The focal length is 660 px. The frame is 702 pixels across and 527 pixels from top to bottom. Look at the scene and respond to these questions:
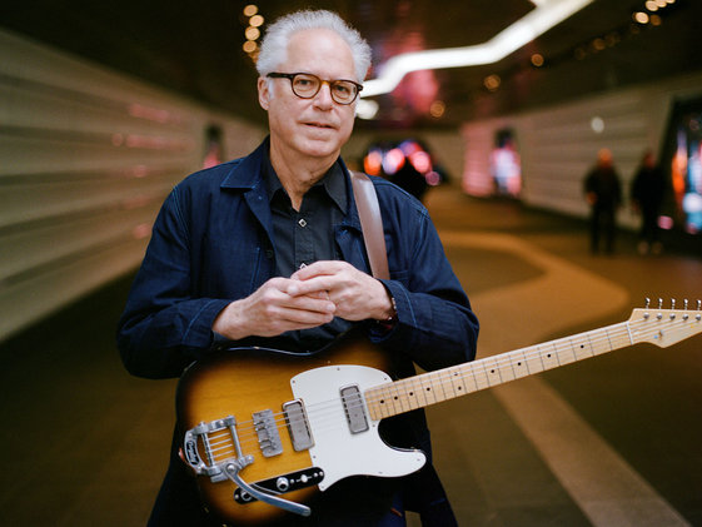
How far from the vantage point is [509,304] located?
7.58 meters

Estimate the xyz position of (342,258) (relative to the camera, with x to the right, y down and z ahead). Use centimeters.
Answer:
(-2, -1, 159)

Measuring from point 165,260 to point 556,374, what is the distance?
177 inches

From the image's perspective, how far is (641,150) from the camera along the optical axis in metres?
14.1

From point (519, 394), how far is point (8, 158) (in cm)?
565

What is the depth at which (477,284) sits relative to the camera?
890 cm

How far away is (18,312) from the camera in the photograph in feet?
23.9

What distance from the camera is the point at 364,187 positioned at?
5.38 ft

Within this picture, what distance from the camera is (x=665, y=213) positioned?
506 inches

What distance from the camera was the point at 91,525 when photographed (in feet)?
10.9

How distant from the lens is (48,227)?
26.6ft

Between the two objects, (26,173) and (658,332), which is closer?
(658,332)

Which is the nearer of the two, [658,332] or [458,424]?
[658,332]

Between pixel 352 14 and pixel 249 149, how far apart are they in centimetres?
2041

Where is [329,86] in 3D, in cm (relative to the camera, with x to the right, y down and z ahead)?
(-5, -39, 148)

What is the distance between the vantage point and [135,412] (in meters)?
4.84

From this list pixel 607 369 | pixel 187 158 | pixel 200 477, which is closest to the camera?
pixel 200 477

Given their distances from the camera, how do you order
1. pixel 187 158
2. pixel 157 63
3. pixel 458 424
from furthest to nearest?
pixel 187 158 > pixel 157 63 > pixel 458 424

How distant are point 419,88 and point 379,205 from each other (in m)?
12.8

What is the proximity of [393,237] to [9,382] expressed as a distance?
16.7 feet

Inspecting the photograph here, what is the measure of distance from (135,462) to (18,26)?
15.7 feet

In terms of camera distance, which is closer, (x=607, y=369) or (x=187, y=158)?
(x=607, y=369)

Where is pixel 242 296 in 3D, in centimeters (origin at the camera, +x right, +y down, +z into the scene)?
(-25, 8, 156)
